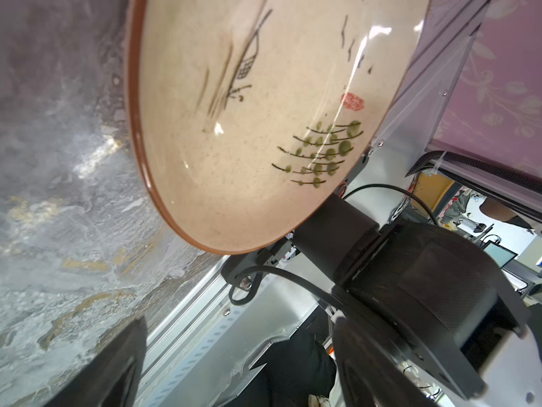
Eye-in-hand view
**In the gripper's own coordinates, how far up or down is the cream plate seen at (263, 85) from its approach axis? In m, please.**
The up/down move of the end effector in its own frame that lines it up with the cream plate seen at (263, 85) is 0.084 metres up.

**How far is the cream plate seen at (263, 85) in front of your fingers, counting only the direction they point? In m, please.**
The cream plate seen at (263, 85) is 0.071 metres ahead.

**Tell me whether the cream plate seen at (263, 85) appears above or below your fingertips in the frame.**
In the frame, the cream plate seen at (263, 85) is above the fingertips.

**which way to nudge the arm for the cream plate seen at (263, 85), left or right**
Easy: right.

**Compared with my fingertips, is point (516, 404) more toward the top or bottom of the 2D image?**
Point (516, 404) is nearer the bottom of the 2D image than the fingertips.

